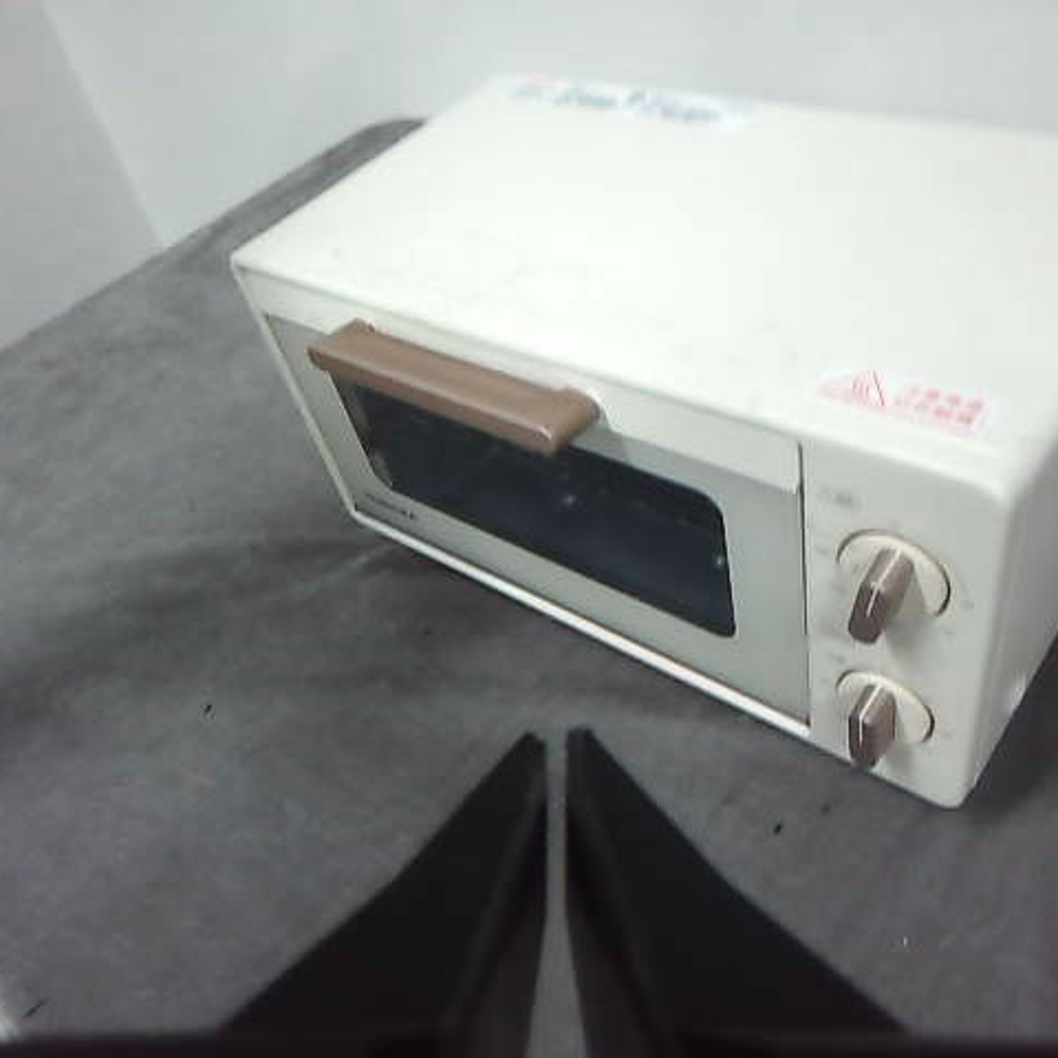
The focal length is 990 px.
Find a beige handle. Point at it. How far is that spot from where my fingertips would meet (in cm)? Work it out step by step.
Where the fingertips would meet: pixel (559, 764), depth ≈ 12.3 cm
Beige handle: pixel (536, 417), depth ≈ 35.9 cm
Forward = object depth − fingertip depth = 35.9 − 12.3 = 23.6 cm
Right of the fingertips ≈ -0.6 cm
Down from the fingertips ≈ -6.9 cm
Total distance = √(forward² + right² + down²) = √(23.6² + (-0.6)² + (-6.9)²) = 24.6 cm
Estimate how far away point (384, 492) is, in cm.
55.3
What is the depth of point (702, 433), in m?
0.341
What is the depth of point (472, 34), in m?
0.912
